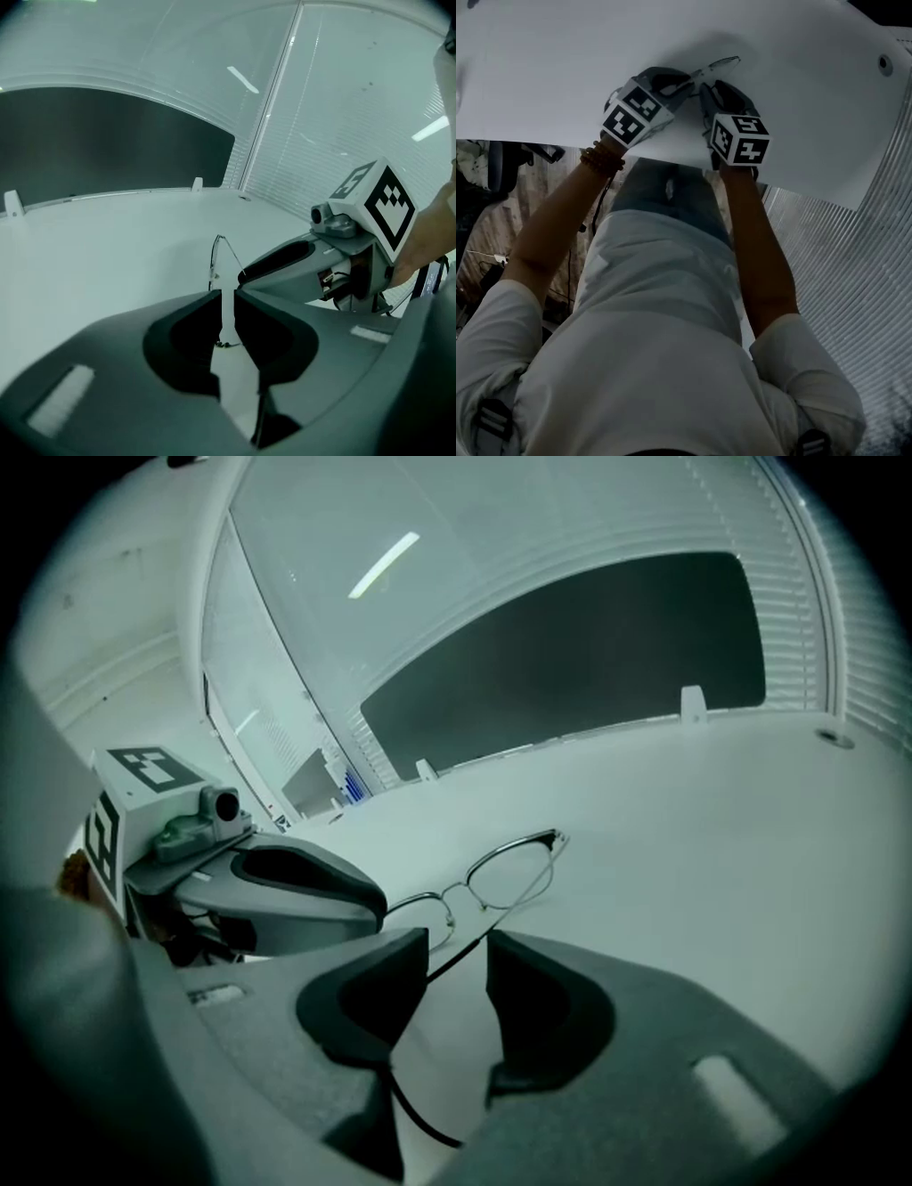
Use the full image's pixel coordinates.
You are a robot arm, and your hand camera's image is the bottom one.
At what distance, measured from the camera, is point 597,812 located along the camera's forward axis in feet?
0.623

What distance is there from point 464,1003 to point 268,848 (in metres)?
0.162

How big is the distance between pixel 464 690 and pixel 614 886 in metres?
0.379

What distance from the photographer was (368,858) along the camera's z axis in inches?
13.55

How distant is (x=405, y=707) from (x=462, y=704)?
137 millimetres

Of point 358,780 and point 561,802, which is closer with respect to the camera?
point 561,802

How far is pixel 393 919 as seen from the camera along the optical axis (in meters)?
0.203

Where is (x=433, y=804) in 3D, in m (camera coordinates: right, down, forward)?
(-0.043, -0.026, 0.392)

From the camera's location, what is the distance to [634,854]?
136mm

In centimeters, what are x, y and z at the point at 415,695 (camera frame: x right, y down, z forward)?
(-8.7, -25.5, 40.7)

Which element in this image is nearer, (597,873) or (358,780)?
(597,873)

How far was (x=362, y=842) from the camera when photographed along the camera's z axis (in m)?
0.415

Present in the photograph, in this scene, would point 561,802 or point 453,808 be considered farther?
point 453,808

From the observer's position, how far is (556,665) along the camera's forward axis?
0.275 m

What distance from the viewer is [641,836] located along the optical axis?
0.145m

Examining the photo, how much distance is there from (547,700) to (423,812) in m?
0.289

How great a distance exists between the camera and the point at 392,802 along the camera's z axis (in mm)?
538
